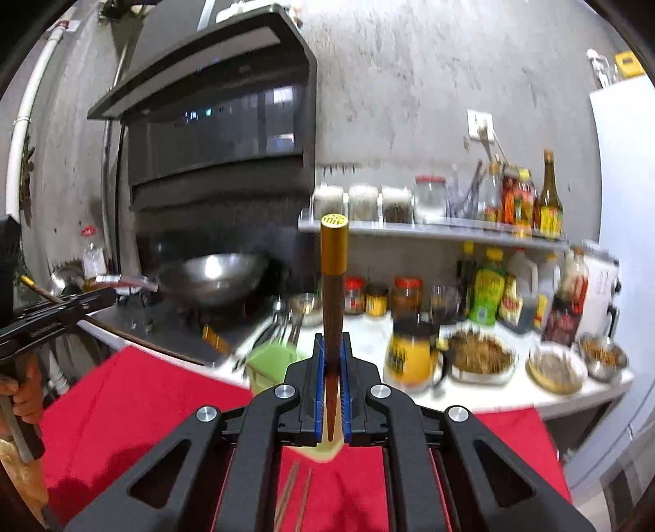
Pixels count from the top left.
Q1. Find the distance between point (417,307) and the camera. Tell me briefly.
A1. Point (417,307) sits about 70.4 cm away.

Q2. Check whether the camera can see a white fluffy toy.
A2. no

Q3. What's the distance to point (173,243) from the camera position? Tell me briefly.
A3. It's 91.5 cm away.

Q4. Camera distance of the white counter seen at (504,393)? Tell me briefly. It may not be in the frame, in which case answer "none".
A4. Close to 39.6 cm.

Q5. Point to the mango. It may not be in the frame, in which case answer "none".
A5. none

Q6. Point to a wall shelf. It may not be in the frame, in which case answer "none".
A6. (450,231)

